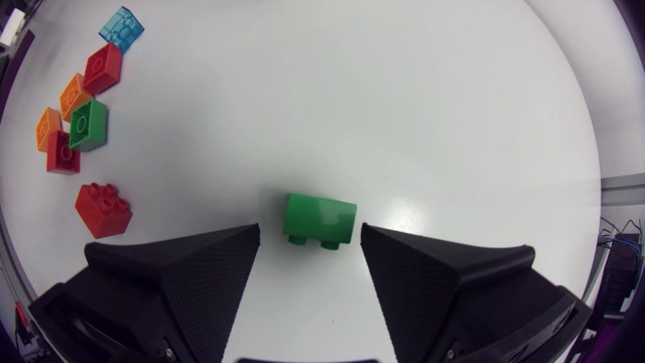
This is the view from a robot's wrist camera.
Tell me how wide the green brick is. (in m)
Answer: 0.019 m
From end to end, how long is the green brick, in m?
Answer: 0.032 m
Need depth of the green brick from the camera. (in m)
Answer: 0.101 m
